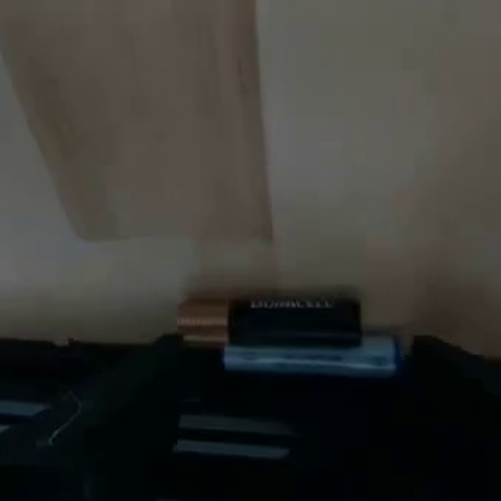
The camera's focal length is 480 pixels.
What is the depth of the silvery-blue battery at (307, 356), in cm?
10.8
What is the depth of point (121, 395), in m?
0.07
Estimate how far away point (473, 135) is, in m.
0.08
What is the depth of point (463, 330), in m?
0.11
